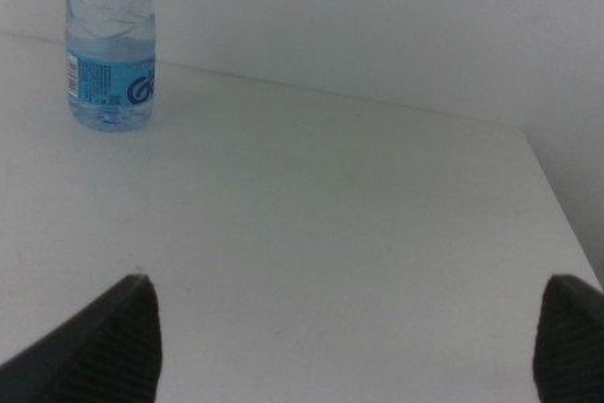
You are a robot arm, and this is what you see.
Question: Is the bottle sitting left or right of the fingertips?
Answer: Left.

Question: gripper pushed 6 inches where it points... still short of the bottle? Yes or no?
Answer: Yes.

